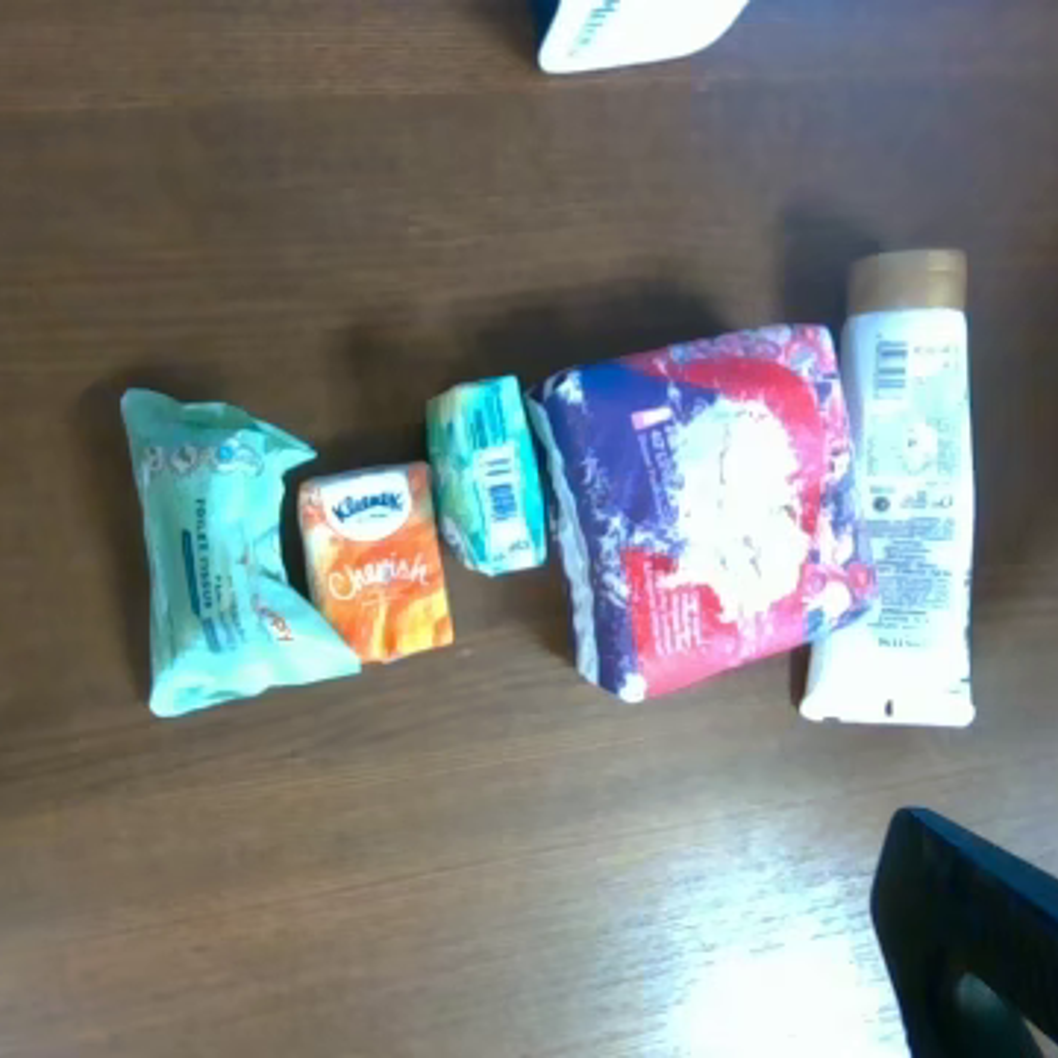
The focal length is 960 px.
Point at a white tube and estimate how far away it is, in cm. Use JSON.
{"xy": [889, 674], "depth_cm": 43.3}
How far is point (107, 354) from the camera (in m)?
0.383
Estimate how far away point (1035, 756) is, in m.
0.482
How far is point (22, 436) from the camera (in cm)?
37.7
